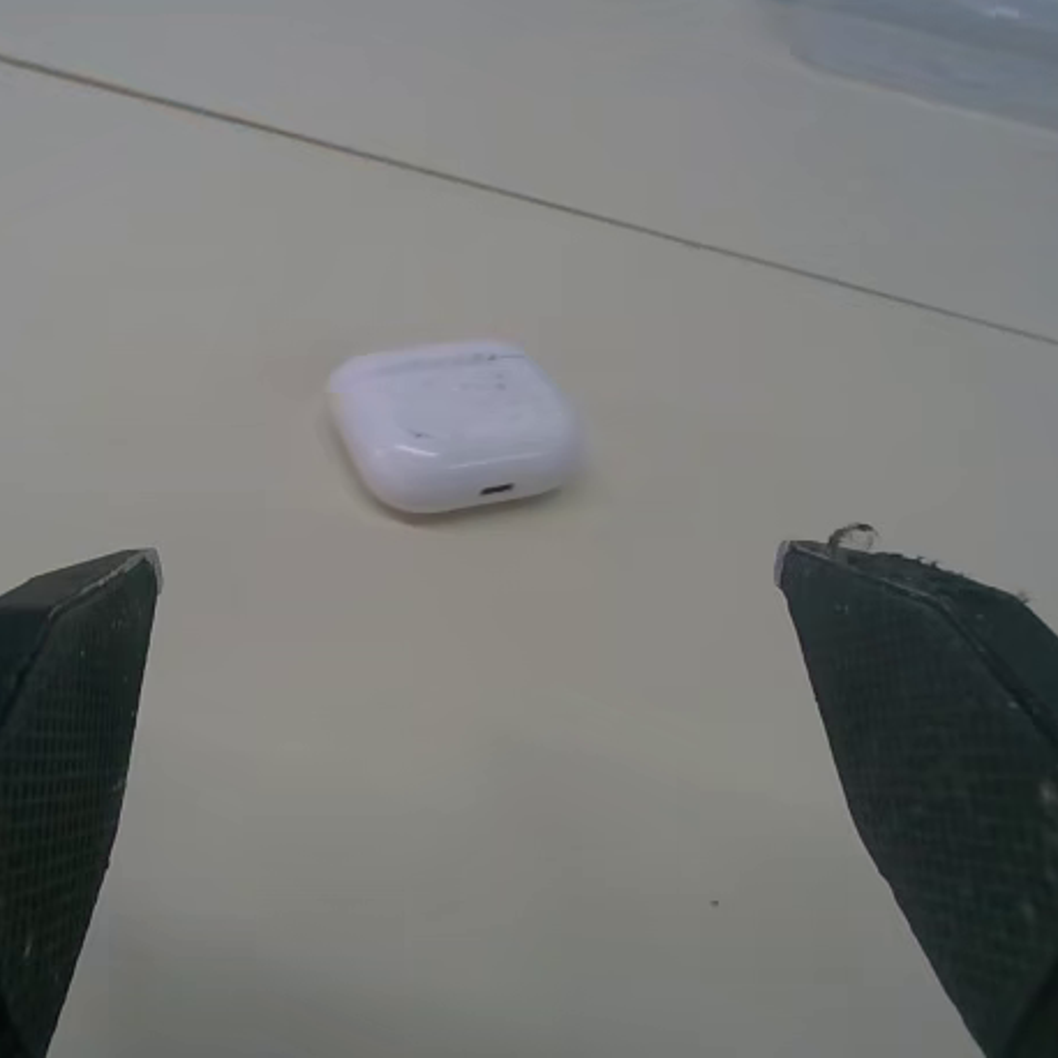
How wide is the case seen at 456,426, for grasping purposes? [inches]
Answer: I'd say 1.9 in.
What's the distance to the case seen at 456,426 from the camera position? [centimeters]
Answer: The case seen at 456,426 sits about 18.4 cm away.
